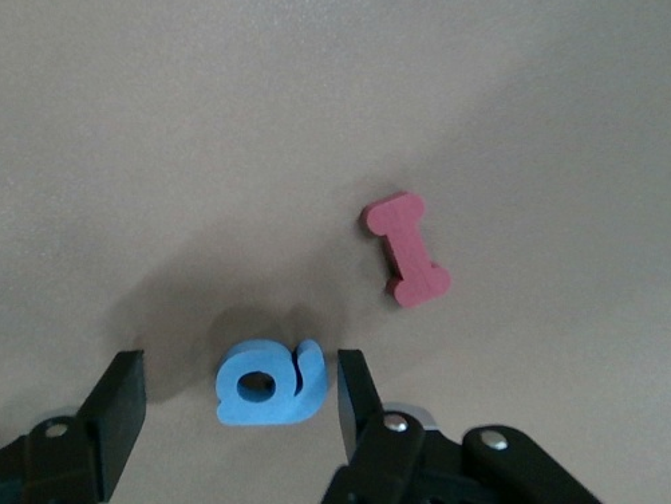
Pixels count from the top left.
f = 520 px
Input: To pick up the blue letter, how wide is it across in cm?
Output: 3.3 centimeters.
